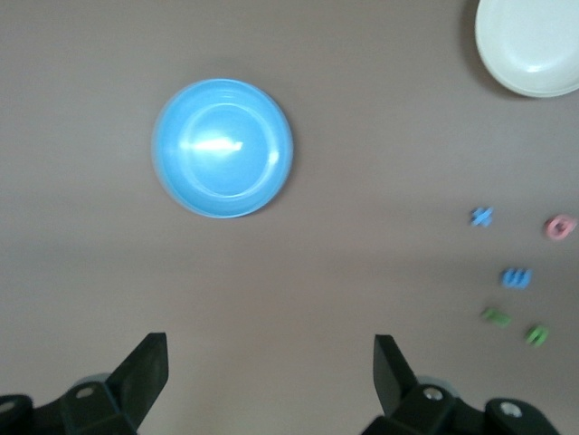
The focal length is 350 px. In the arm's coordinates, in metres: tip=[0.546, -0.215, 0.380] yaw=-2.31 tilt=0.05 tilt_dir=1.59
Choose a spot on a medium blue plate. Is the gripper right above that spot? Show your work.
Medium blue plate: at (223, 149)
Where the gripper would land: (294, 231)
Gap right in the image ≈ -0.104 m
Gap up in the image ≈ 0.127 m
Image right, in the arm's axes = (cos(yaw), sin(yaw)) = (cos(-2.31), sin(-2.31)) = (-0.674, -0.739)
Image up, in the arm's axes = (-sin(yaw), cos(yaw)) = (0.739, -0.674)
Move = gap right * image right + gap up * image up = -0.104 * (-0.674, -0.739) + 0.127 * (0.739, -0.674) = (0.164, -0.009) m
Target = tip + move = (0.546, -0.215) + (0.164, -0.009) = (0.710, -0.224) m
Length of the move = sqrt(0.164^2 + (-0.009)^2) = 0.164 m
Lined up (within 0.02 m)? 0.164 >= 0.02, so no
